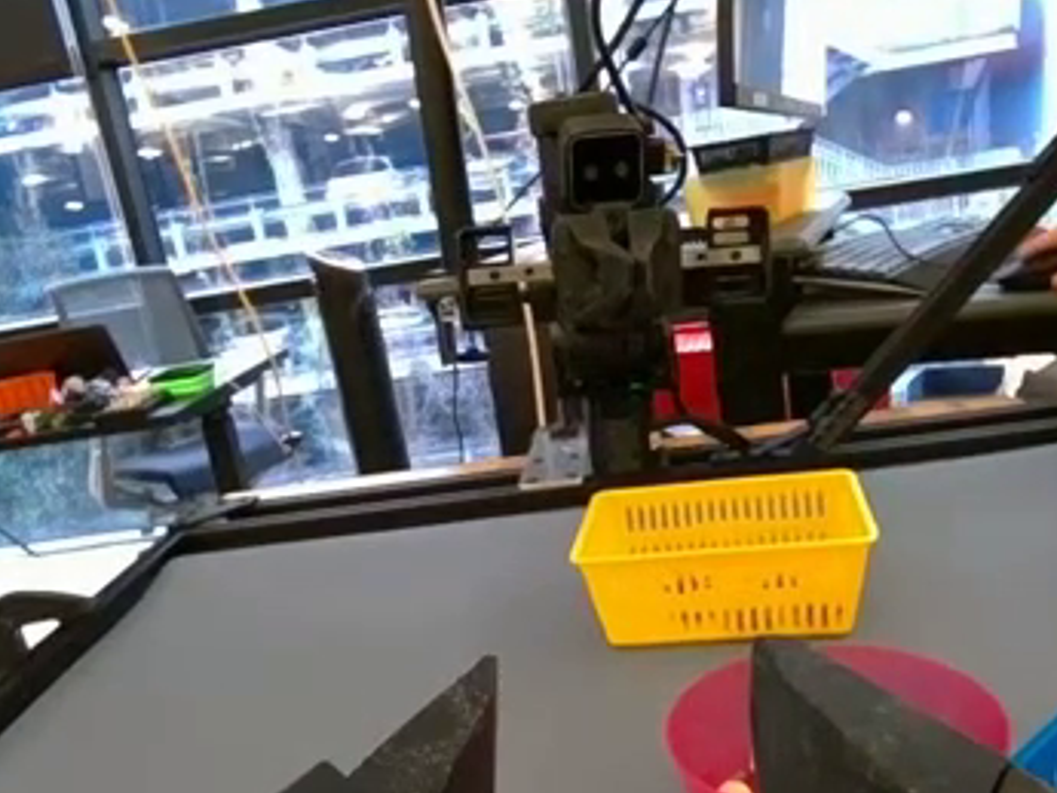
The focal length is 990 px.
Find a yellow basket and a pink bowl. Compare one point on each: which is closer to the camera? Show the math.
Yellow basket: at (715, 558), depth ≈ 50.4 cm
Pink bowl: at (709, 724), depth ≈ 40.4 cm
Depths: 40.4 < 50.4
Closer: pink bowl
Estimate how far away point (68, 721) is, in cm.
56.3
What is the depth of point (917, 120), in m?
3.379
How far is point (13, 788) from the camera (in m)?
0.501
